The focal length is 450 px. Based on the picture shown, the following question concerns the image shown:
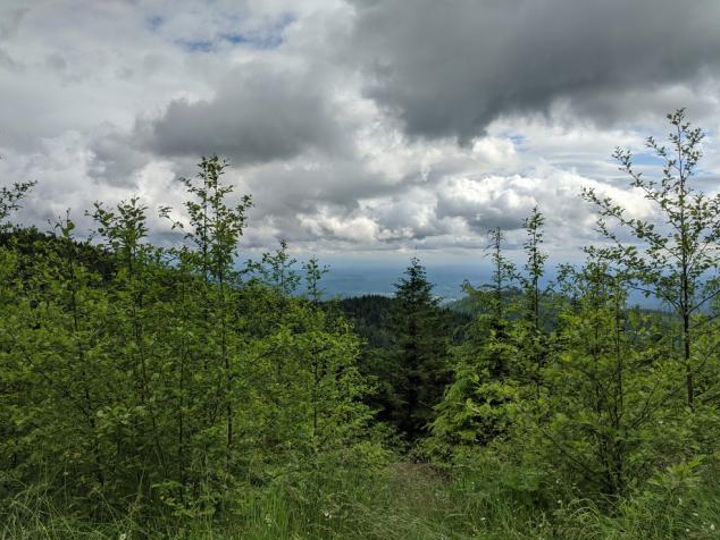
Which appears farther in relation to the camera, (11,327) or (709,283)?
(709,283)

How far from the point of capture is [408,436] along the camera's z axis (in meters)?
25.0

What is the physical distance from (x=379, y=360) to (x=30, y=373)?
22022 mm

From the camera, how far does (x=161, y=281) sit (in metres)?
5.18

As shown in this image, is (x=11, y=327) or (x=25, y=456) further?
(x=25, y=456)

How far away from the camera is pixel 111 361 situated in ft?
15.0

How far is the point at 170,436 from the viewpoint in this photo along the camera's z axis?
4913mm

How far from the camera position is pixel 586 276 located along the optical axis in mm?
5269

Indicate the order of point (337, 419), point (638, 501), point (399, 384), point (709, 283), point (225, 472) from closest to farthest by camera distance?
1. point (638, 501)
2. point (225, 472)
3. point (709, 283)
4. point (337, 419)
5. point (399, 384)

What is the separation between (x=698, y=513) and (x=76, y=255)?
23.1 feet

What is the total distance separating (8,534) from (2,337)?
6.06ft

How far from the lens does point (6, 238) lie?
7.47 meters

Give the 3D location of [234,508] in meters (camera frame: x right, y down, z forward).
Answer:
(-1.35, 2.57, 4.79)

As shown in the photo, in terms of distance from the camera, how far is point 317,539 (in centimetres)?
443

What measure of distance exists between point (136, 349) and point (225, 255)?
4.54ft

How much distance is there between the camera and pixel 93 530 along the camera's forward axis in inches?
165

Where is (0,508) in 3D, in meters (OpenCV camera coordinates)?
(-3.63, 2.41, 4.50)

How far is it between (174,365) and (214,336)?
0.50 meters

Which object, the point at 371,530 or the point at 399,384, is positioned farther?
the point at 399,384

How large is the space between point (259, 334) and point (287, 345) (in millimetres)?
7685

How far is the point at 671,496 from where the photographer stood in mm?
3994

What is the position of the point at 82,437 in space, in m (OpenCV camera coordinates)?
(-2.90, 1.75, 4.65)

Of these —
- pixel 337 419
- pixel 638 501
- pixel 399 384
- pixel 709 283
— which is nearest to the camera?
pixel 638 501
